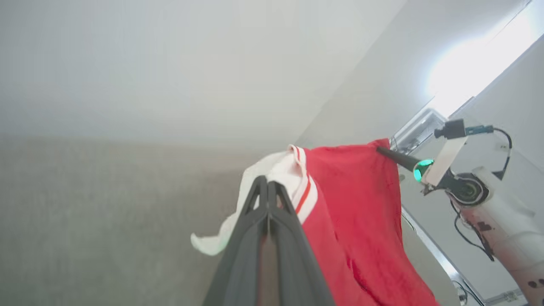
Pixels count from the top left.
The image puts point <44, 168> at a depth of 218 millimetres.
The image puts point <345, 134> at a depth of 785 millimetres.
The image puts point <176, 204> at a depth of 267 millimetres.
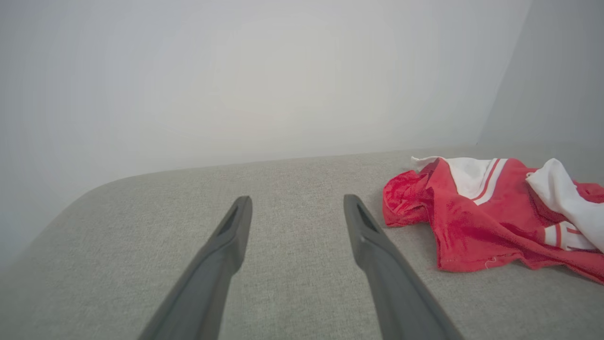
The image puts the garment at <471, 222> at a depth of 222 millimetres.
The image puts point <170, 265> at a depth of 228 millimetres.
The image puts point <370, 45> at a depth of 507 millimetres.
